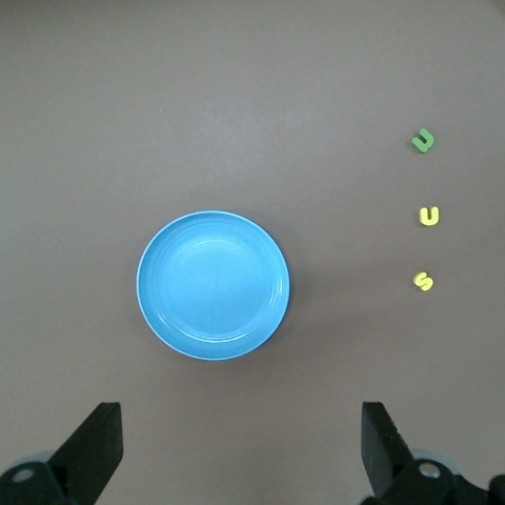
Along the approach direction, how far is the blue plate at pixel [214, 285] past the fingertips (millimeters)? Leave out the unit.
381
Say whether the arm needs to shift left or right to align with the blue plate.
left
